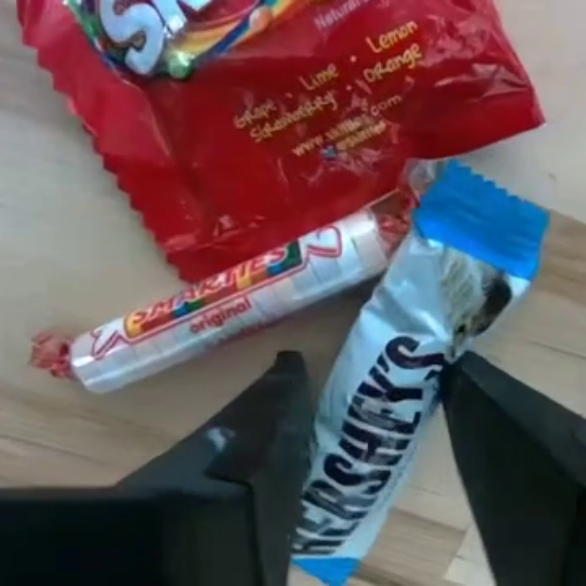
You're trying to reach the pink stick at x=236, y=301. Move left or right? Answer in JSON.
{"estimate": "left"}

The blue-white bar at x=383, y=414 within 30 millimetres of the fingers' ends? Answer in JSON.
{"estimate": true}

